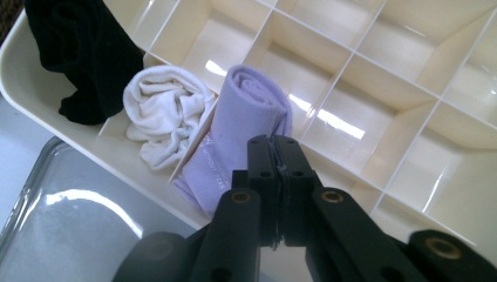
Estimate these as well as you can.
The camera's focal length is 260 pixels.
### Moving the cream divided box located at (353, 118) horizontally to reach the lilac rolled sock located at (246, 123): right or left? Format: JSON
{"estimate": "left"}

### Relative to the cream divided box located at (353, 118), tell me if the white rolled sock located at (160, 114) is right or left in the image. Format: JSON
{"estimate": "left"}

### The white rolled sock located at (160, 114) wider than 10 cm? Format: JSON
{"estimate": false}

